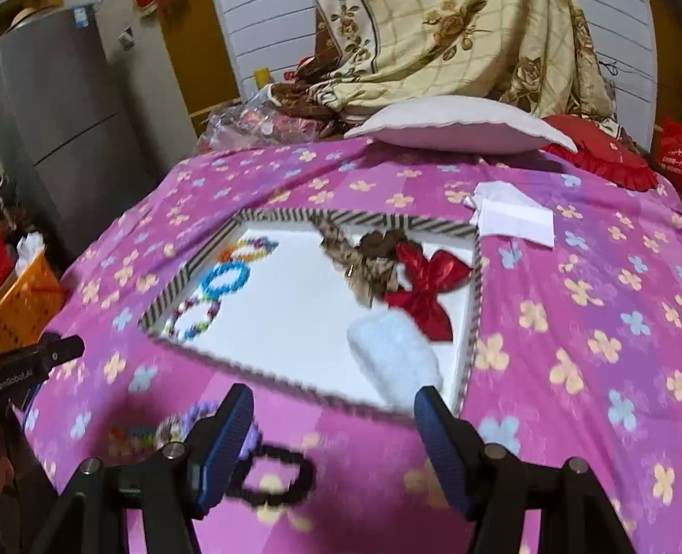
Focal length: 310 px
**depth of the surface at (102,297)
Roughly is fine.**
approximately 40 cm

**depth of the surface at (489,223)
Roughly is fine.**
approximately 36 cm

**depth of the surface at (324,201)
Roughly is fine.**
approximately 48 cm

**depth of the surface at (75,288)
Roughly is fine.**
approximately 46 cm

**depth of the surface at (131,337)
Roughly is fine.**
approximately 32 cm

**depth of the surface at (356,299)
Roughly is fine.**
approximately 31 cm

